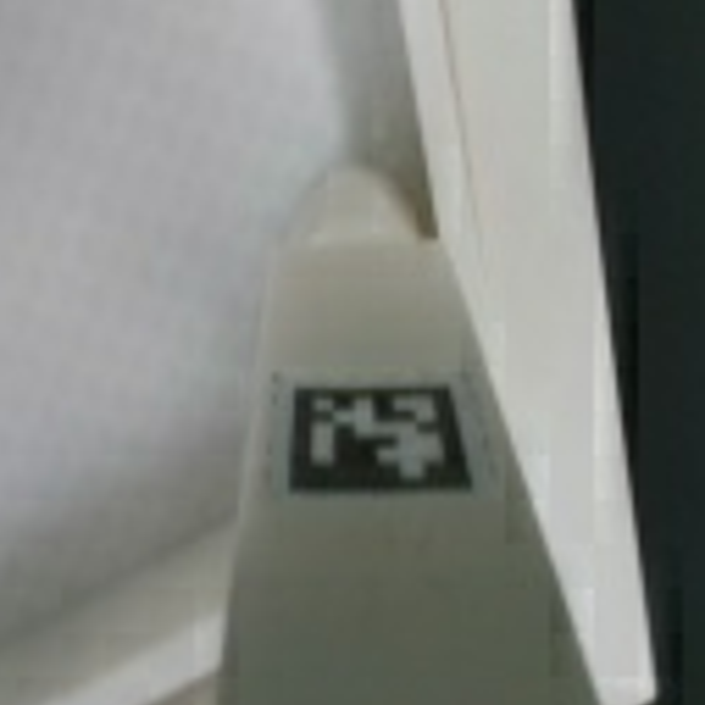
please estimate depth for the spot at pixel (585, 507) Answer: 17.0cm
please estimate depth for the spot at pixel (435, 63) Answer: 15.5cm
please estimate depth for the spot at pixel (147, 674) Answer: 18.1cm
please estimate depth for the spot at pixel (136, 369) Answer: 19.3cm
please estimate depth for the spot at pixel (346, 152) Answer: 18.3cm
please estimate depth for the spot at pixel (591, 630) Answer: 17.5cm
